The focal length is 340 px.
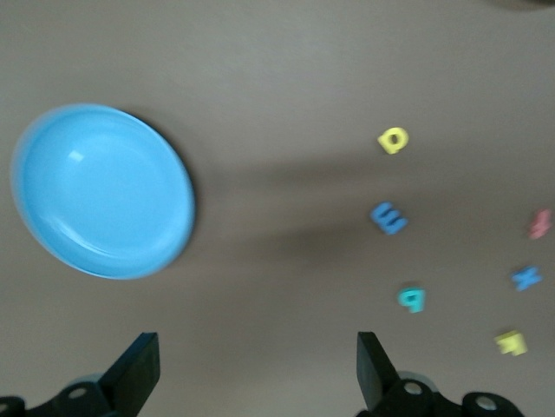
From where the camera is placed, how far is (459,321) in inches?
16.96

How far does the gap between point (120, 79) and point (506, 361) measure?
59.2 centimetres

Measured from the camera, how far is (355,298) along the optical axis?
426mm

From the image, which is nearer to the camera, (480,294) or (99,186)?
(99,186)

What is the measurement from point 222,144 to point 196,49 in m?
0.10

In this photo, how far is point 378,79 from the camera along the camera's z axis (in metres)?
0.35

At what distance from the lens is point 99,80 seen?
36.0 cm

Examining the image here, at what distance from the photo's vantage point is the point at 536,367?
446 mm

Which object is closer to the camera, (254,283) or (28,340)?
(254,283)

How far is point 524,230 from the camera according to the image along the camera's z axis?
39.2 centimetres

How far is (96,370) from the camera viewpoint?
473 mm

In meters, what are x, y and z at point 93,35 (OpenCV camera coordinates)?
(-0.195, -0.185, 0.347)

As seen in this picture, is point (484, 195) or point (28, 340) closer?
point (484, 195)

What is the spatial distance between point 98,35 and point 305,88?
8.79 inches

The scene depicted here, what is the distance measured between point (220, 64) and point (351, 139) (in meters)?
0.16

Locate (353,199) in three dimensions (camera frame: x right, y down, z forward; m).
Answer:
(0.085, -0.015, 0.389)

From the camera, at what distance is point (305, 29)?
340 millimetres

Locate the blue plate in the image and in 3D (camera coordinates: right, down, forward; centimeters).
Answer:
(104, 191), at (-20.4, -2.4, 38.8)
